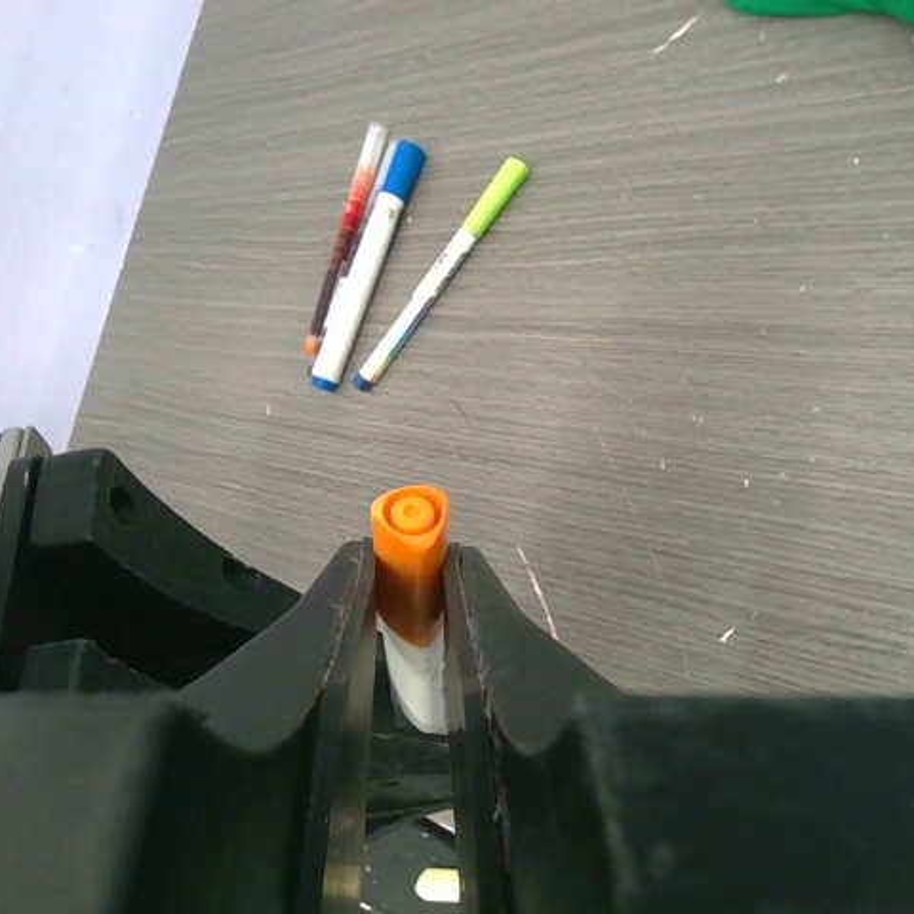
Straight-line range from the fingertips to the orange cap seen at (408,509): 0.024 m.
